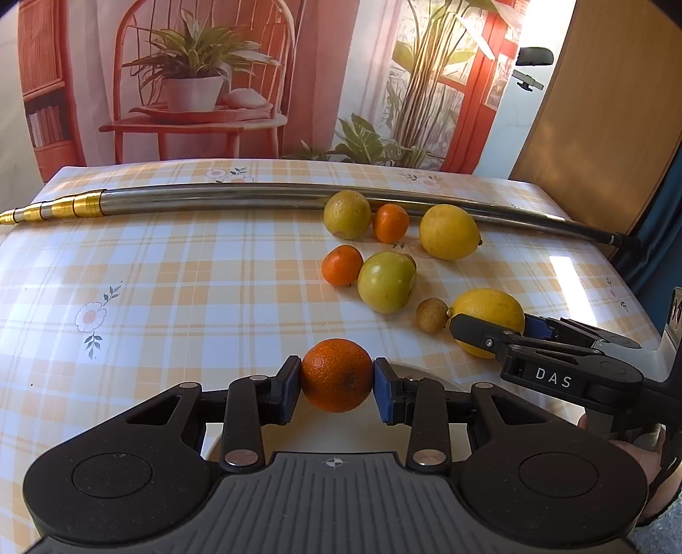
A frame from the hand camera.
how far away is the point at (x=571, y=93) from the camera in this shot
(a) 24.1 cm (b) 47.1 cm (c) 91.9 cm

b

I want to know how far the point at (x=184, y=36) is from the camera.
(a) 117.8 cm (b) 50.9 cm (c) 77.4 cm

b

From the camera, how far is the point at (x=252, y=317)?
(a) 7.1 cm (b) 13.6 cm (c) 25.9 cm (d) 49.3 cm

c

